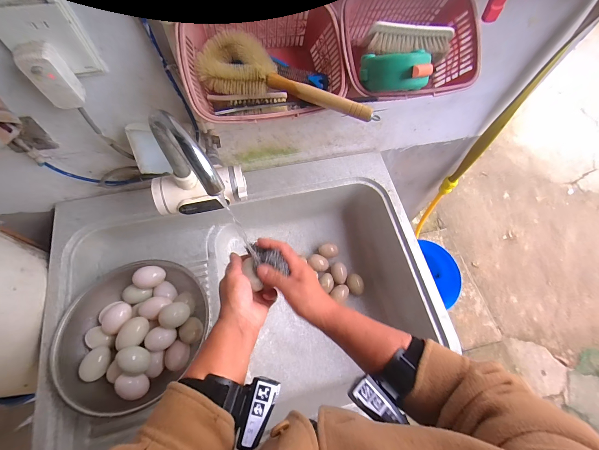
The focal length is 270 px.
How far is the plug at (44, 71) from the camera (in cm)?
37.1
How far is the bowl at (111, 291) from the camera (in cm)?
54.7
